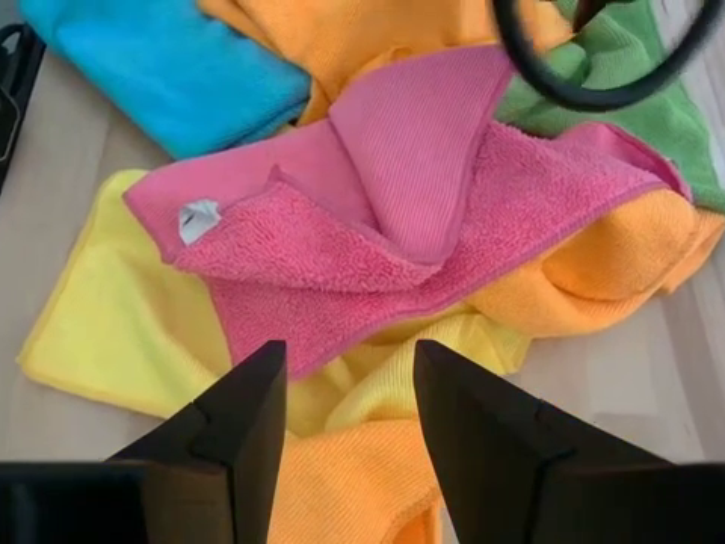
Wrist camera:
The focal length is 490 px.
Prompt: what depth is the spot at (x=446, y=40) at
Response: About 362 mm from the camera.

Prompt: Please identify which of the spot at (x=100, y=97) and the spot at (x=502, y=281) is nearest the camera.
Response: Should be the spot at (x=502, y=281).

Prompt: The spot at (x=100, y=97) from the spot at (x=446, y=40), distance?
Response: About 251 mm.

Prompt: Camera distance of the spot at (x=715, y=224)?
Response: Estimated at 347 mm.

